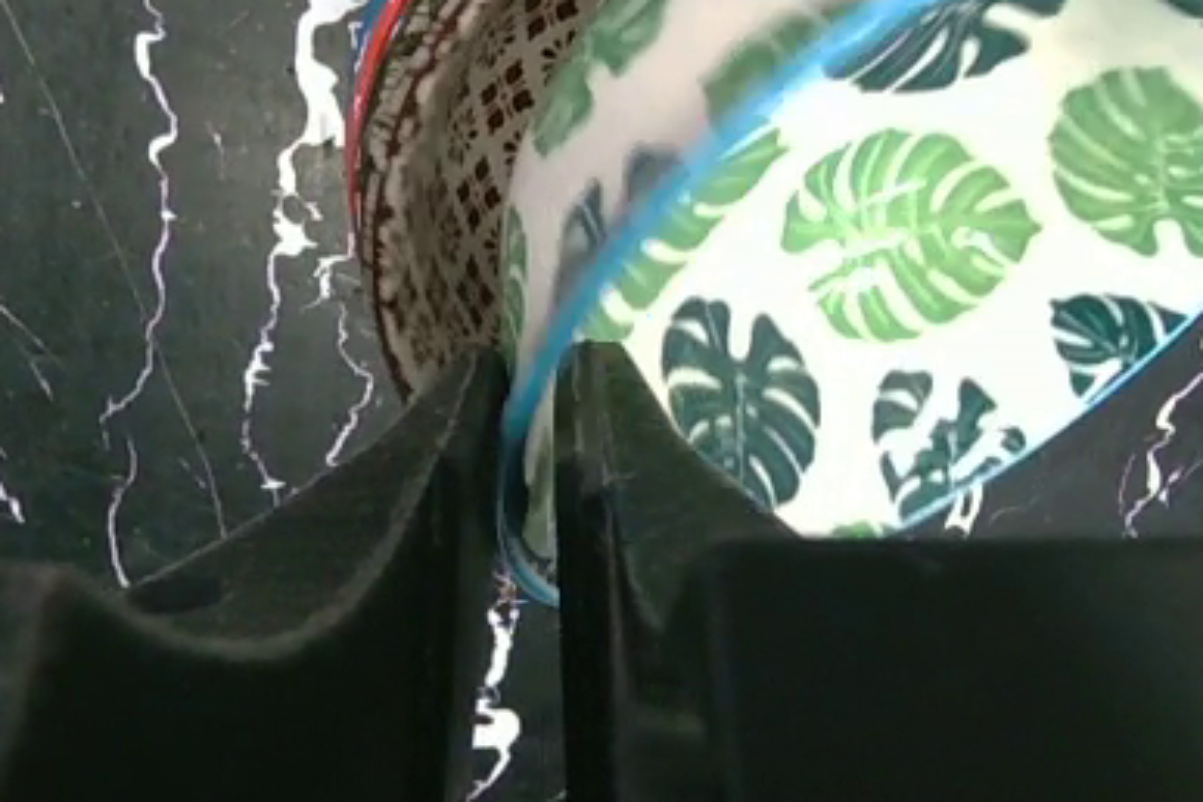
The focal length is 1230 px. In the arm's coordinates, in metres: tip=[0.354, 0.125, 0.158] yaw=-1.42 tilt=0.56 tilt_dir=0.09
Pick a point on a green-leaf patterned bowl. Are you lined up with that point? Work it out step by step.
Green-leaf patterned bowl: pixel (946, 113)
Where the gripper would land: (532, 363)
Error right in the image ≈ 0.065 m
Error up in the image ≈ 0.020 m
Image right, in the arm's axes = (cos(yaw), sin(yaw)) = (cos(-1.42), sin(-1.42)) = (0.150, -0.989)
Image up, in the arm's axes = (-sin(yaw), cos(yaw)) = (0.989, 0.150)
Move = error right × image right + error up × image up = 0.065 × (0.150, -0.989) + 0.020 × (0.989, 0.150) = (0.030, -0.061) m
Target = tip + move = (0.354, 0.125) + (0.030, -0.061) = (0.384, 0.064) m
Length of the move = √(0.030² + (-0.061)²) = 0.068 m
Lined up (within 0.02 m)? 0.068 ≥ 0.02, so no
